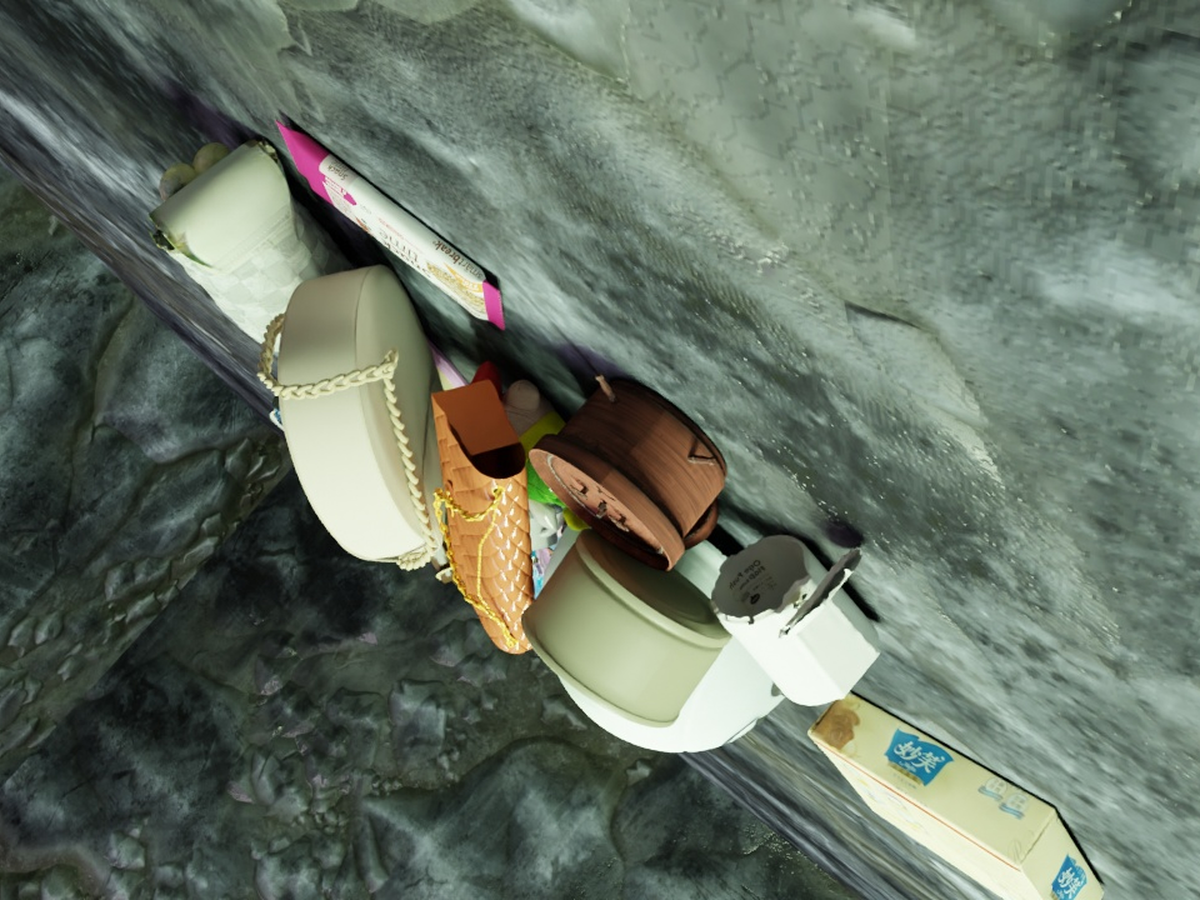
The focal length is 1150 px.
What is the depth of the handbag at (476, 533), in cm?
82.3
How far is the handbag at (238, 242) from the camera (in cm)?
93.2
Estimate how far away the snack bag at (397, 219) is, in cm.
78.7
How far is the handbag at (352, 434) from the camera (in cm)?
88.8
